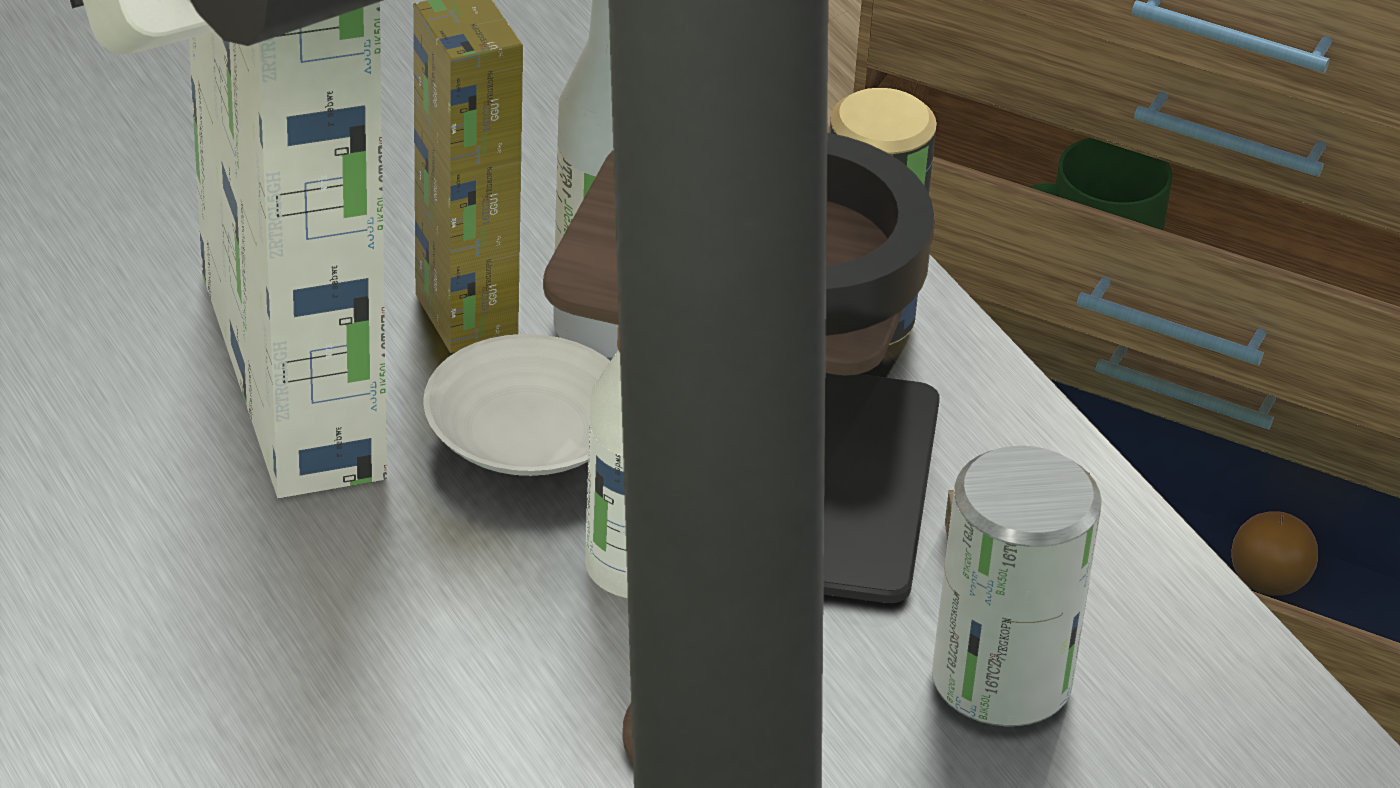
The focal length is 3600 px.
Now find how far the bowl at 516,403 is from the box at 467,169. I get 0.12 m.
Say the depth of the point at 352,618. Roughly 1.70 m.
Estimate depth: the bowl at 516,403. The depth is 1.82 m.
